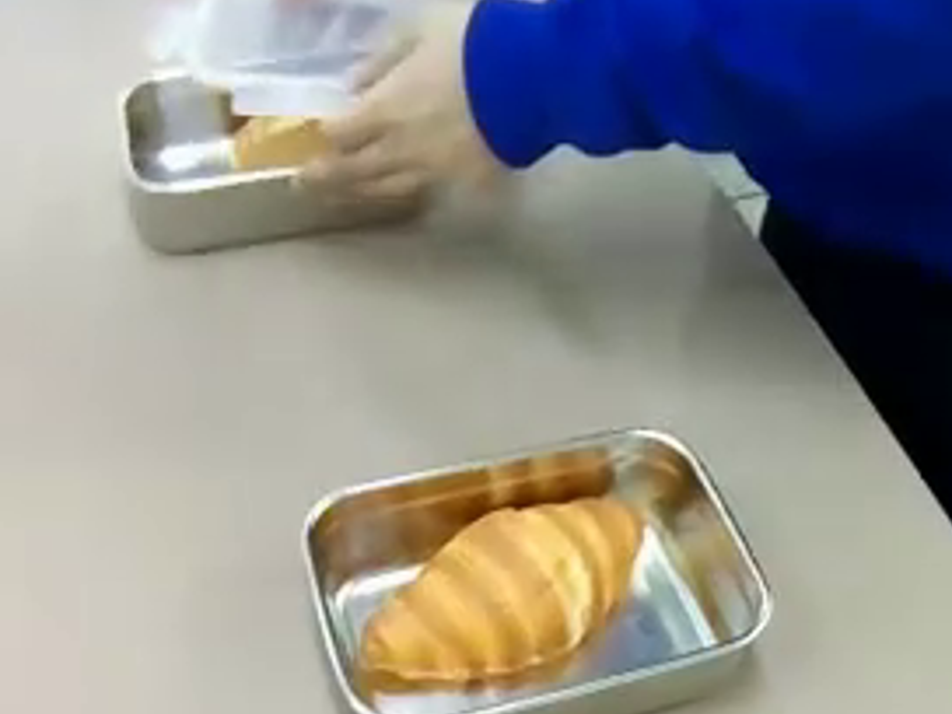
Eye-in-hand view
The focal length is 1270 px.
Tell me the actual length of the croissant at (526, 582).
About 11.2 cm
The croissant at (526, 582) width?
About 7.2 cm
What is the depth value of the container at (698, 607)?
About 59.2 cm
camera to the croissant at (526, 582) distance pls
About 54.0 cm
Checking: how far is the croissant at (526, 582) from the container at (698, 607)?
About 9.3 cm
